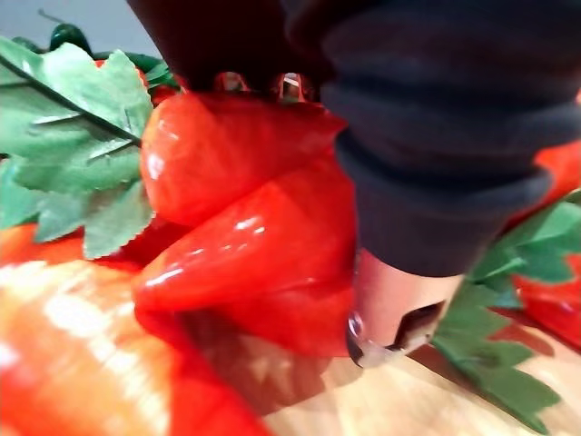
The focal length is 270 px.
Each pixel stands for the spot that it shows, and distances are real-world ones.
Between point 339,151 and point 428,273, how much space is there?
0.118ft

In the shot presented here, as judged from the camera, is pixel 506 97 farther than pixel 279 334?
No

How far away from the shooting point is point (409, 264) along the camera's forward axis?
6.5 cm

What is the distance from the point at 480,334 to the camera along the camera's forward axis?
119mm

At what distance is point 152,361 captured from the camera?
0.11 metres

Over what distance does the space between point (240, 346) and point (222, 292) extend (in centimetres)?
4.8

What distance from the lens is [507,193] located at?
0.175ft

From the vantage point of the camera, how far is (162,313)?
116 millimetres

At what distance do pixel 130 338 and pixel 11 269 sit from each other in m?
0.06

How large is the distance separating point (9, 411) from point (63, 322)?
1.31 inches

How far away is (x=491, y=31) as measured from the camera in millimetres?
36

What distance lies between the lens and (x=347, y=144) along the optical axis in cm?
6.3

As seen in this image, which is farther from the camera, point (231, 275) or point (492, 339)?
point (492, 339)

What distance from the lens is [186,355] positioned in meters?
0.11

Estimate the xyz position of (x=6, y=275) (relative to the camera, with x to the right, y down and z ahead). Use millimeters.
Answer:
(-120, 20, 112)

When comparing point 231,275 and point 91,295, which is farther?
point 91,295

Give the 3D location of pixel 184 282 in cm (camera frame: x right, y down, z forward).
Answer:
(-4.0, 2.0, 9.7)
